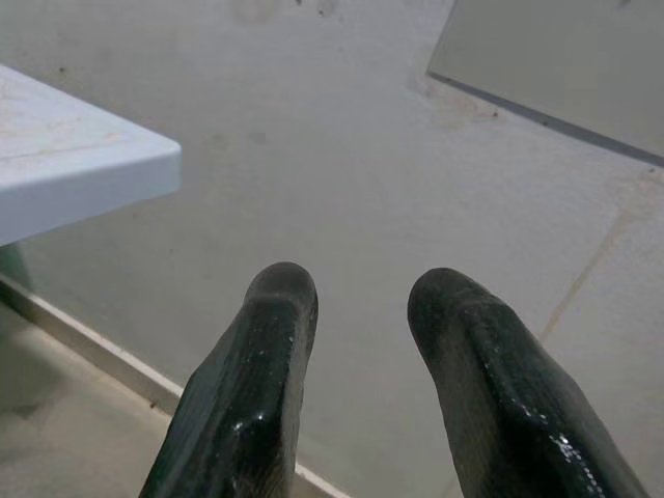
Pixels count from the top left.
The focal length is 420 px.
> Does pixel <406, 43> appear closer to the camera than pixel <47, 334> in this picture? (yes/no)
yes
> Estimate the distance from the camera to pixel <92, 159>.
about 36.5 centimeters
> Tell me the distance from the viewpoint to pixel <571, 184>.
about 47.6 centimeters
> Which of pixel <249, 92> and pixel <442, 31> is at the greater distance from the camera?
pixel <249, 92>
